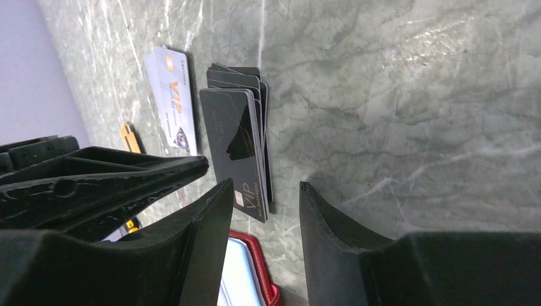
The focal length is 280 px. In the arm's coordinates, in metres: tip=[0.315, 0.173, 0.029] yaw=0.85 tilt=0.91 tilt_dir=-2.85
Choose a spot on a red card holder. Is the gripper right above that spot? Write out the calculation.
Red card holder: pixel (269, 288)
Going straight down, the gripper lands at: (289, 175)
Gap right in the image ≈ -0.015 m
Gap up in the image ≈ -0.108 m
Image right, in the arm's axes = (cos(yaw), sin(yaw)) = (cos(0.85), sin(0.85)) = (0.660, 0.751)
Image up, in the arm's axes = (-sin(yaw), cos(yaw)) = (-0.751, 0.660)
Move = gap right × image right + gap up × image up = -0.015 × (0.660, 0.751) + (-0.108) × (-0.751, 0.660) = (0.071, -0.083) m
Target = tip + move = (0.315, 0.173) + (0.071, -0.083) = (0.386, 0.090) m
Distance to move = √(0.071² + (-0.083)²) = 0.109 m
Lined up (within 0.02 m)? 0.109 ≥ 0.02, so no
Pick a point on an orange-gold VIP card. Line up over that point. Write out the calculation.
Orange-gold VIP card: pixel (166, 62)
Going straight down, the gripper lands at: (289, 175)
Gap right in the image ≈ -0.131 m
Gap up in the image ≈ 0.052 m
Image right, in the arm's axes = (cos(yaw), sin(yaw)) = (cos(0.85), sin(0.85)) = (0.660, 0.751)
Image up, in the arm's axes = (-sin(yaw), cos(yaw)) = (-0.751, 0.660)
Move = gap right × image right + gap up × image up = -0.131 × (0.660, 0.751) + 0.052 × (-0.751, 0.660) = (-0.126, -0.064) m
Target = tip + move = (0.315, 0.173) + (-0.126, -0.064) = (0.189, 0.109) m
Distance to move = √((-0.126)² + (-0.064)²) = 0.141 m
Lined up before the move (within 0.02 m)? 0.141 ≥ 0.02, so no
